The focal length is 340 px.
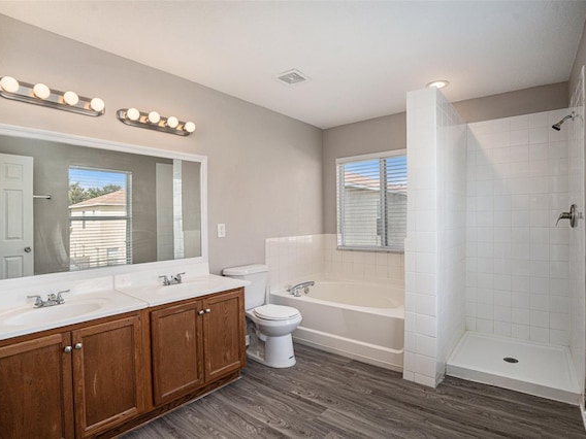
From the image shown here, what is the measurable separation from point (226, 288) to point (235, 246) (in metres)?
0.81

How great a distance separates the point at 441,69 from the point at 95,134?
274 centimetres

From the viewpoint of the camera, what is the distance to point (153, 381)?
2.21m

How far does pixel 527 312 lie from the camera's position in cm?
323

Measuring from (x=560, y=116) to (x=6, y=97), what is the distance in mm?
4306

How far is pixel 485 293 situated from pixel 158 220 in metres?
3.26

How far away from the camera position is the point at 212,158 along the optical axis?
126 inches

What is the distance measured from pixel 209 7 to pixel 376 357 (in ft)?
9.64

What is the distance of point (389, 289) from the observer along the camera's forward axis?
12.8ft

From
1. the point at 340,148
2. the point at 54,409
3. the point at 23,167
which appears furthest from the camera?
the point at 340,148

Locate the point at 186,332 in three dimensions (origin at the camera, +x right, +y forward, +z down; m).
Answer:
(-0.74, 2.38, 0.79)

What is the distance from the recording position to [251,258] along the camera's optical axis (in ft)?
11.7

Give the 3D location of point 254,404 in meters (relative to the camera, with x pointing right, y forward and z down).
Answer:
(-0.28, 2.43, 1.33)

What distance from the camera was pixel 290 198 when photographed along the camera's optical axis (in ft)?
13.4

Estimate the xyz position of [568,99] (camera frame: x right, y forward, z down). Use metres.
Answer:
(2.49, 2.96, -1.08)

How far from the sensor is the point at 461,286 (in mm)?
3369

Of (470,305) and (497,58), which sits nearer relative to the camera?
(497,58)

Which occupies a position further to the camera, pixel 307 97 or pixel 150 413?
pixel 307 97

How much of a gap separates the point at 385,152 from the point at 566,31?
81.3 inches

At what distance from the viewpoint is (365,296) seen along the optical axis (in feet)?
13.3

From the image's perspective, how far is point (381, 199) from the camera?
4.23 m

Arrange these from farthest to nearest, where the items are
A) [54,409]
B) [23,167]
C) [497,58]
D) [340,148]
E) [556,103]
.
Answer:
[340,148] > [556,103] > [497,58] > [23,167] > [54,409]

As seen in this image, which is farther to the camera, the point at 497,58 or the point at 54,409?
the point at 497,58
